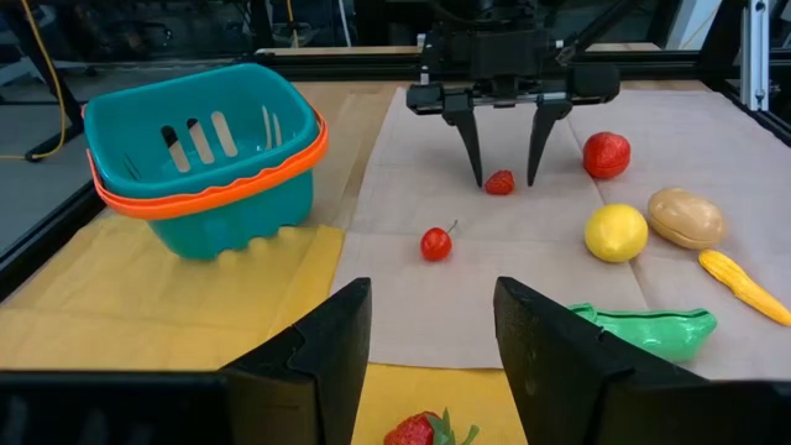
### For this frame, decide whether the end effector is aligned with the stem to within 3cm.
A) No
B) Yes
A)

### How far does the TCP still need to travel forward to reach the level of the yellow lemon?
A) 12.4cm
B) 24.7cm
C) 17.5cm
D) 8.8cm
C)

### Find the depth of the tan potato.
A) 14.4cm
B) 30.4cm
B)

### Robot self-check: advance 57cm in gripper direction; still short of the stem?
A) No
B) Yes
A)

